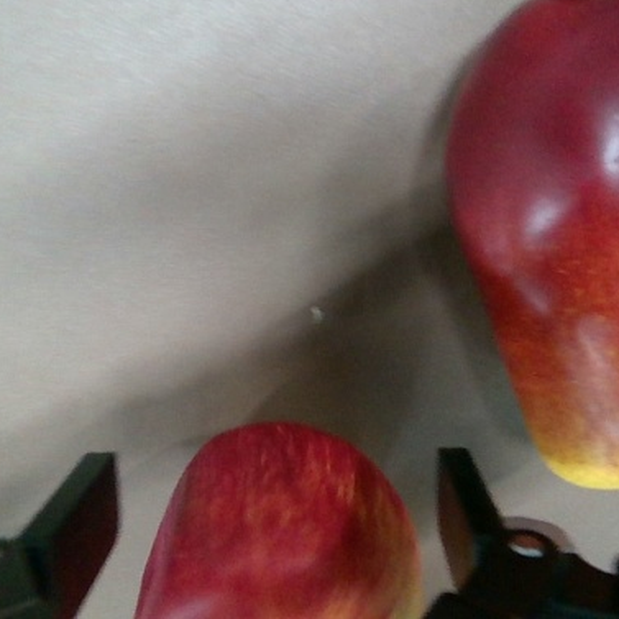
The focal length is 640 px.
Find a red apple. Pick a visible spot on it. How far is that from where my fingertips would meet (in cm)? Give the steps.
Where the fingertips would meet: pixel (280, 472), depth ≈ 16.4 cm
Red apple: pixel (284, 527), depth ≈ 12.9 cm
Forward = object depth − fingertip depth = 12.9 − 16.4 = -3.5 cm
Right of the fingertips ≈ 0.3 cm
Down from the fingertips ≈ -0.2 cm
Straight-line distance = √(forward² + right² + down²) = √((-3.5)² + 0.3² + (-0.2)²) = 3.5 cm
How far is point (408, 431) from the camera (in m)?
0.189
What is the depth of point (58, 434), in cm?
18.2
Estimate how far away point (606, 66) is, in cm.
11.7
